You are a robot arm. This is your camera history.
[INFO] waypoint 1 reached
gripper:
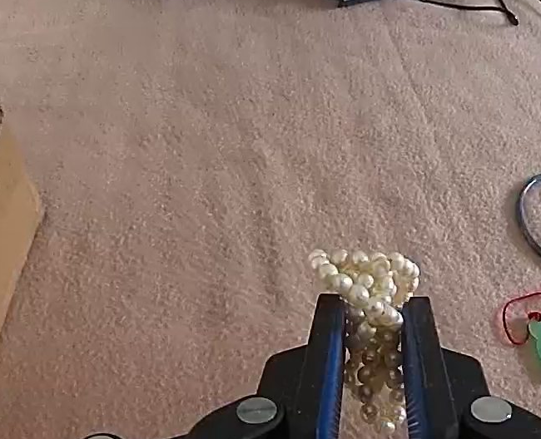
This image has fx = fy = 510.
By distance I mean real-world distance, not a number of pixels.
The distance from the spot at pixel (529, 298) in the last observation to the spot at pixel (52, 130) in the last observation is 261mm.
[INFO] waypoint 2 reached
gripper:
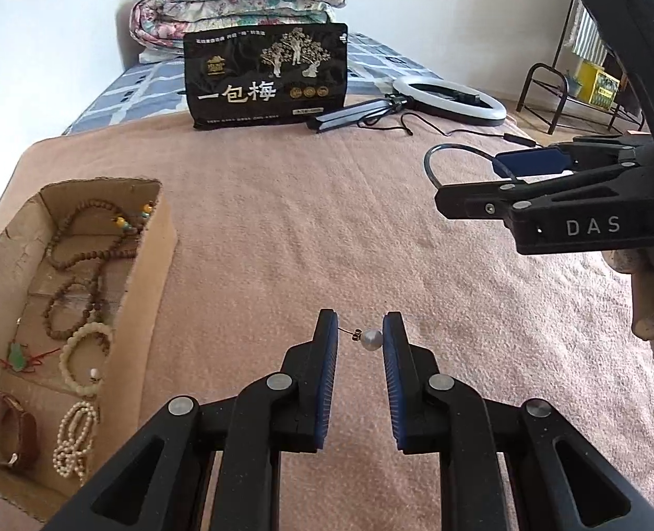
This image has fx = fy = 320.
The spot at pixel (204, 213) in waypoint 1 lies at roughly 235mm from the camera.
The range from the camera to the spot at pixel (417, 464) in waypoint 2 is 164mm.
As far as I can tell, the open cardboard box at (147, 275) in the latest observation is 200mm from the camera.
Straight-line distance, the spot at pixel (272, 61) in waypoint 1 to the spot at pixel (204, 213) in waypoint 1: 126mm.
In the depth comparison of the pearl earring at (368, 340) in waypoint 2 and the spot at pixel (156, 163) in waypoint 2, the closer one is the pearl earring at (368, 340) in waypoint 2.
